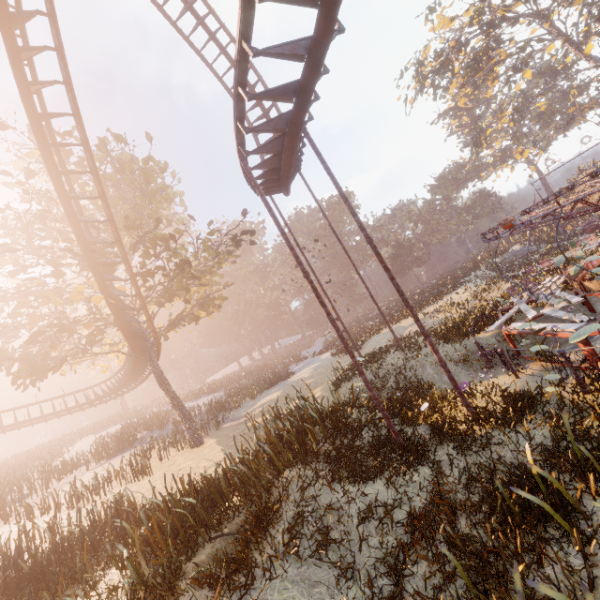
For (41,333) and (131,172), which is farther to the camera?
(131,172)

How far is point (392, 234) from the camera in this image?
69.0 metres

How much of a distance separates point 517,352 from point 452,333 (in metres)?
3.41

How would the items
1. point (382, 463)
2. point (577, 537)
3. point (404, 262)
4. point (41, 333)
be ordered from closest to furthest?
1. point (577, 537)
2. point (382, 463)
3. point (41, 333)
4. point (404, 262)

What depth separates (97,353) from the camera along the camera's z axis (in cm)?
1650

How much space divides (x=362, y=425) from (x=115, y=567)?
7860mm

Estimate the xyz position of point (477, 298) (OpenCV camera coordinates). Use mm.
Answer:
(12232, -97, 20656)

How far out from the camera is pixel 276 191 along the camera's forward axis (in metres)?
12.7

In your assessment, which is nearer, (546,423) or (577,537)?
(577,537)

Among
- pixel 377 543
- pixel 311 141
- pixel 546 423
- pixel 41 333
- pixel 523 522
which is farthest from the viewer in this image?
pixel 41 333

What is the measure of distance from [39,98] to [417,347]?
743 inches

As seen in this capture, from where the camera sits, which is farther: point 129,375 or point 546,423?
point 129,375

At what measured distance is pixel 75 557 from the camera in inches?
368

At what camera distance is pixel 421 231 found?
7650 centimetres

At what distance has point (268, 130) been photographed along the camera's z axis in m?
7.36

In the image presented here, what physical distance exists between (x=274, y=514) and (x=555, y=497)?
4.99 metres

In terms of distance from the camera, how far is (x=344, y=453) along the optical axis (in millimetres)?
8023

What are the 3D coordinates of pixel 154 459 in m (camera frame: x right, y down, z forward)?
(-8.63, 9.46, 17.75)

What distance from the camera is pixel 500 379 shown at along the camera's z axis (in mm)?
9680

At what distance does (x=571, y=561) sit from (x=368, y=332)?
25417mm

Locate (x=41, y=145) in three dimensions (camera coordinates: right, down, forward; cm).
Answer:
(-903, -539, 1048)

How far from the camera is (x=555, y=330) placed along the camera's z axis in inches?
331

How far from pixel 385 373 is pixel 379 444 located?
6.21 metres
